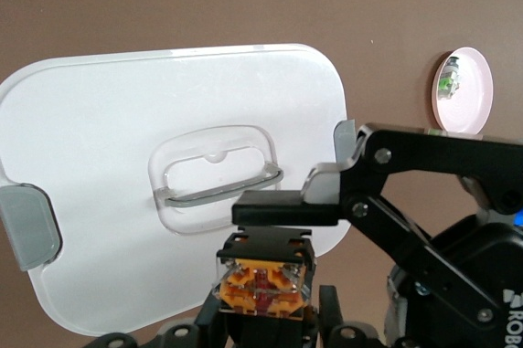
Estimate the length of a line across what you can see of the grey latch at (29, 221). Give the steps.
True size ≈ 6.2 cm
Edges: (15, 185), (45, 262)
Apparent size = √((45 - 15)² + (262 - 185)²) = 83 px
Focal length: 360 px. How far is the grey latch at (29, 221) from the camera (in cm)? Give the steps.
Depth = focal length × true size / apparent size = 360 × 6.2 / 83 = 26.9 cm
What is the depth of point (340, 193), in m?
0.12
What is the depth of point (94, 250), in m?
0.29
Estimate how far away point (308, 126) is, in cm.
37.9
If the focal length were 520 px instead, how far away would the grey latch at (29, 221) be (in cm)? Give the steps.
Depth = focal length × true size / apparent size = 520 × 6.2 / 83 = 38.8 cm
